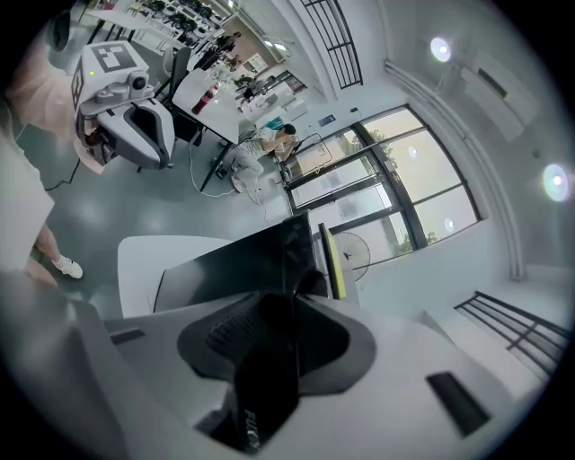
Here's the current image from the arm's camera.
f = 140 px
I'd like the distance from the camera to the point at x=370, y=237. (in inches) Around 104.1 in
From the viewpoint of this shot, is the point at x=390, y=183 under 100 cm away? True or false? False
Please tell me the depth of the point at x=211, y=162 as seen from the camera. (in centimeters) Around 168.6 cm
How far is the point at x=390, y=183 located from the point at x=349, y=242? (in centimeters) Around 168.9 cm
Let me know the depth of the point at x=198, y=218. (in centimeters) Around 129.3 cm
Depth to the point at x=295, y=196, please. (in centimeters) Around 371.9 cm
